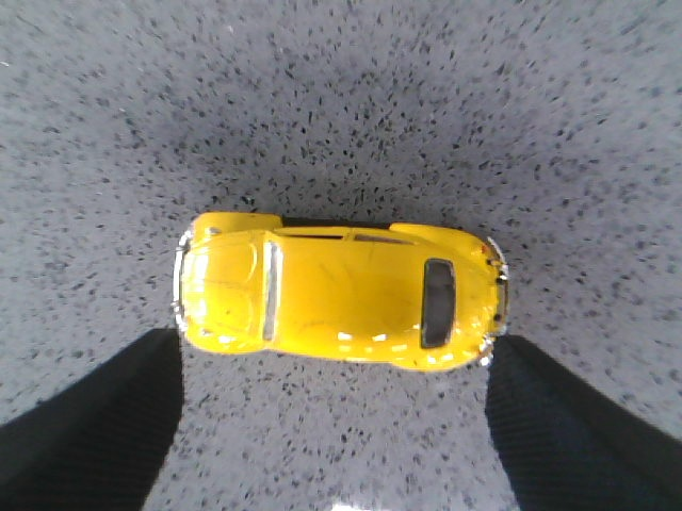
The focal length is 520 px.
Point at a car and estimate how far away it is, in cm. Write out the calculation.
Position in the image: (403, 295)
Edge pixels: (335, 359), (346, 223)
Span in pixels = √((346 - 335)² + (359 - 223)²) = 136 px
Physical span ≈ 4.0 cm
Depth = focal length × physical span / span in pixels = 520 × 4.0 / 136 = 15.3 cm
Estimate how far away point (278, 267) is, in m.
0.15
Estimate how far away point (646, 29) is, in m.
0.17
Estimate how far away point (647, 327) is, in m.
0.17
